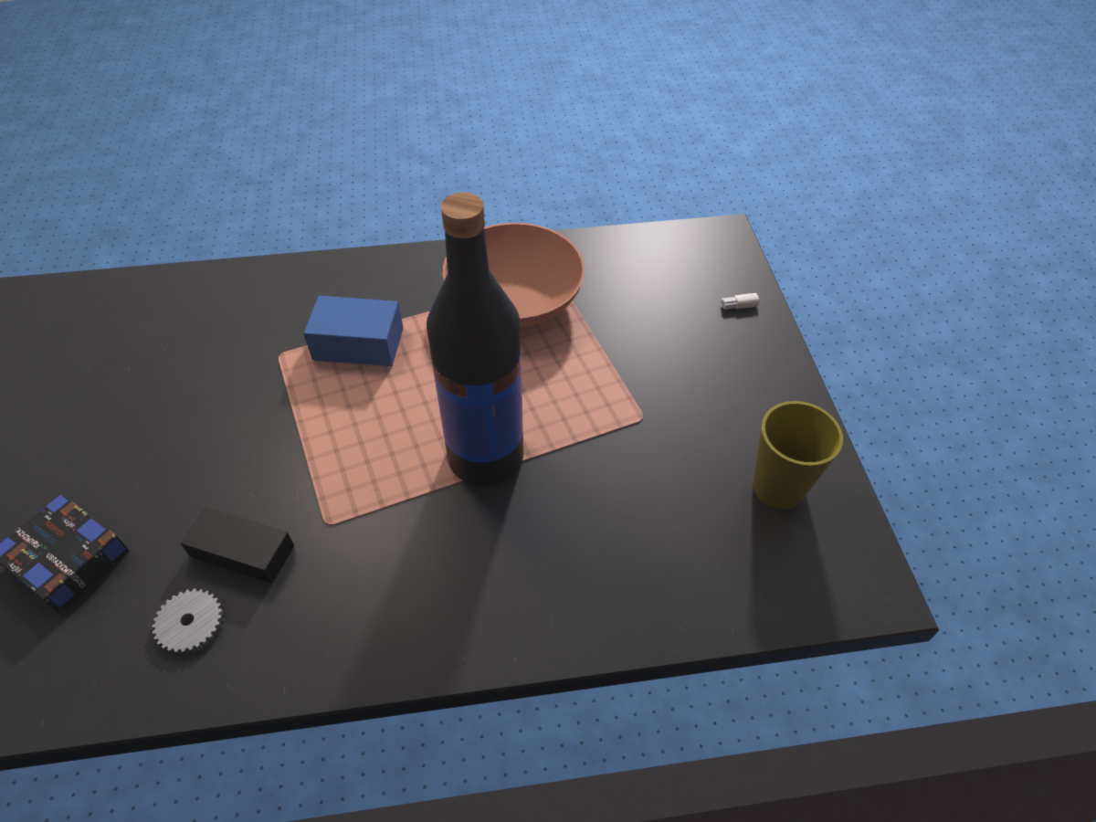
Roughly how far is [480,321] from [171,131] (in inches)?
78.86

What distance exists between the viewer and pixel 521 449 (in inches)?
30.52

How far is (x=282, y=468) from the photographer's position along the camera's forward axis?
0.79 meters

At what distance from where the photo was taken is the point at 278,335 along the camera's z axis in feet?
2.94

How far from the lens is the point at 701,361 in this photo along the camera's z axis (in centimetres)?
87.7

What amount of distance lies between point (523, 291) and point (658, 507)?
1.047 ft

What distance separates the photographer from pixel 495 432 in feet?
2.33

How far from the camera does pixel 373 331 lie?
840 millimetres

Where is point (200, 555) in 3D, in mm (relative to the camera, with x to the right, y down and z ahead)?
(-310, 129, 713)

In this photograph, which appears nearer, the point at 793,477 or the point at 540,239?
the point at 793,477

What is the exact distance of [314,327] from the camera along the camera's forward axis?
0.84 m

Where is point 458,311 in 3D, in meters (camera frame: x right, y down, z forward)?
(-0.068, -0.076, 0.610)

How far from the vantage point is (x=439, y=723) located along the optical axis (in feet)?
4.03

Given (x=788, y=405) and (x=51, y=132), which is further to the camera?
(x=51, y=132)

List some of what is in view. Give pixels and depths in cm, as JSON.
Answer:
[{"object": "gear", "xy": [192, 633], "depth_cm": 67.1}, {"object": "box", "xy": [60, 553], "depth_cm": 69.4}]

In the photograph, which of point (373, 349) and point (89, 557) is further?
point (373, 349)

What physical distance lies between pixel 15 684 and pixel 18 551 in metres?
0.11

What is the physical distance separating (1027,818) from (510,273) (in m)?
0.71
